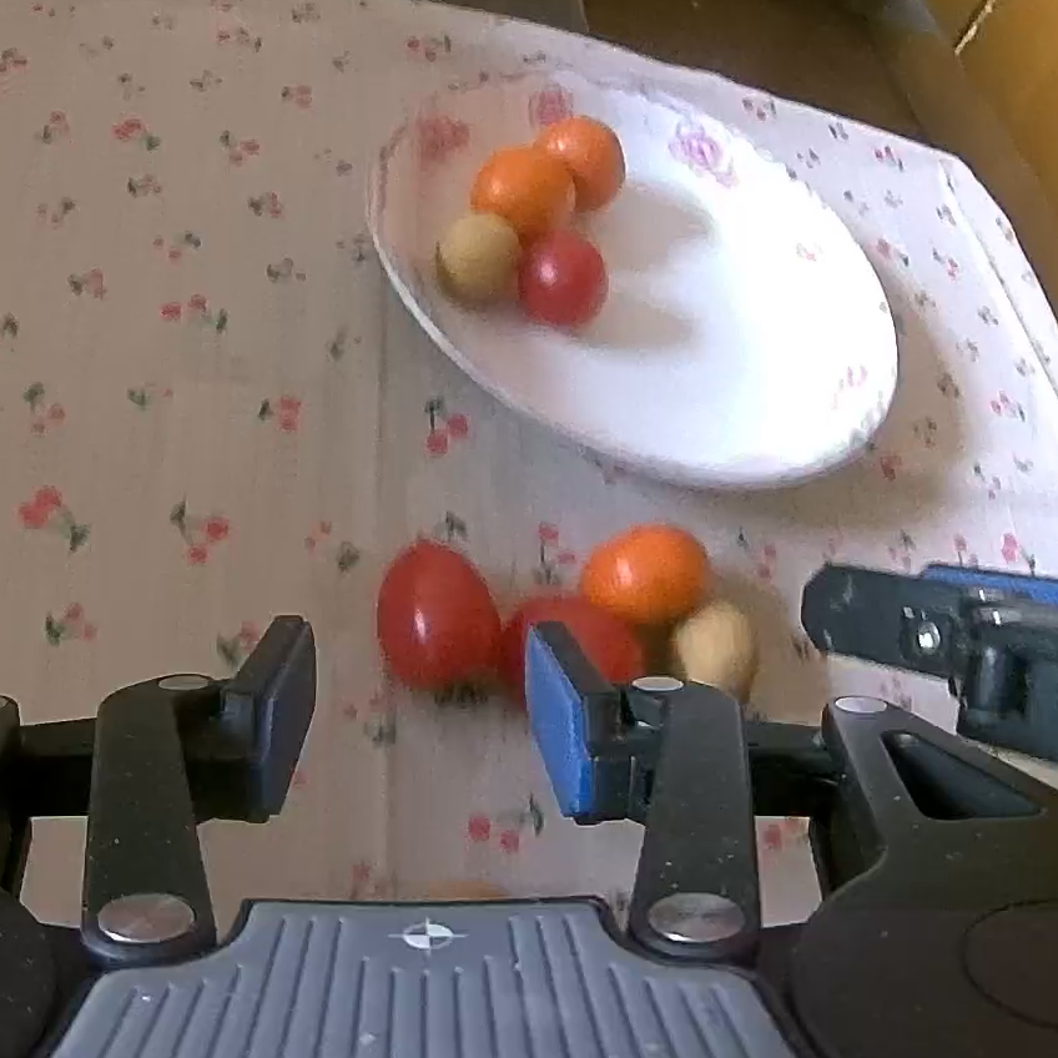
In a list sorted by increasing x-coordinate, would an object exactly at the image centre come before or after the white plate located at <737, 357>? Answer in JSON. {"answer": "before"}
If a camera's view just spans the orange located at <523, 182>, would the white plate located at <737, 357> at that same distance fit inside it too? Answer in JSON. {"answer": "no"}
If a hook dragged the cherry-print cloth located at <3, 352> horizontally until it reached the nearer side edge of the picture, would it move left or right? Answer in JSON. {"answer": "left"}
